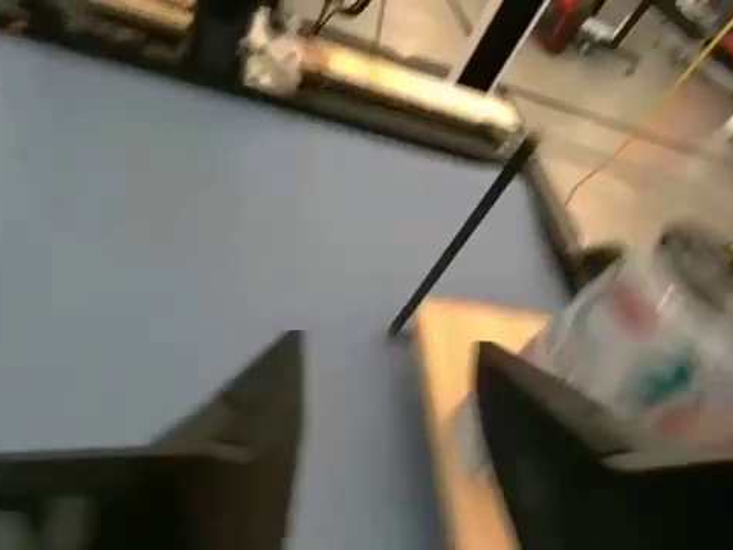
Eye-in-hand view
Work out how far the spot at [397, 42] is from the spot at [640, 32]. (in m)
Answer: around 2.628 m
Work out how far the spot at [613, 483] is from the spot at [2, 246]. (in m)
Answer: around 0.346 m
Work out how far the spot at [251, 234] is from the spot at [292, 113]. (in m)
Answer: around 0.181 m
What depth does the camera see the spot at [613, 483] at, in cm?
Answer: around 6.1 cm
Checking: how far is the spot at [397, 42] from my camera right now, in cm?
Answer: around 275.4 cm
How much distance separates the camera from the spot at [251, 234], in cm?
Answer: around 37.7 cm
